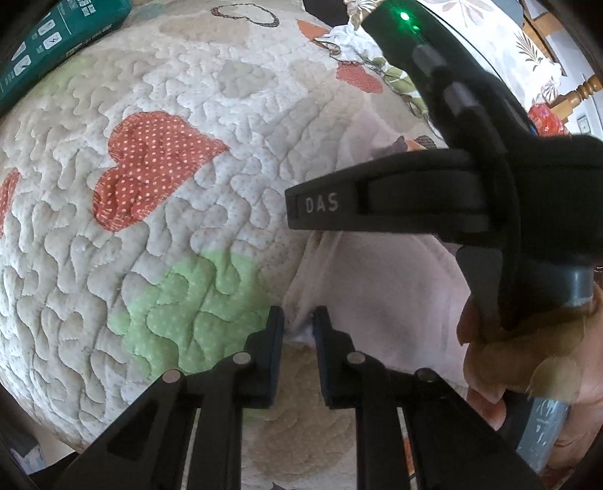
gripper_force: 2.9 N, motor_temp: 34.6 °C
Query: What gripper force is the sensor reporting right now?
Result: 2.9 N
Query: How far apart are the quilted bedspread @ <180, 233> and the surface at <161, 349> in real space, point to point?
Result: That's roughly 61 mm.
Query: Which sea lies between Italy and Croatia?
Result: The Adriatic Sea lies between Italy and Croatia.
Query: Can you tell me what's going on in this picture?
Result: A person's hand is holding a black gripper device, whose jaws are at the edge of a soft cloth spread on a patterned bed cover.
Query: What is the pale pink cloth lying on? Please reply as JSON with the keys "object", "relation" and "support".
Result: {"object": "pale pink cloth", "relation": "on", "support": "quilted bedspread"}
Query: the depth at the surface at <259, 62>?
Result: Somewhere near 178 mm.
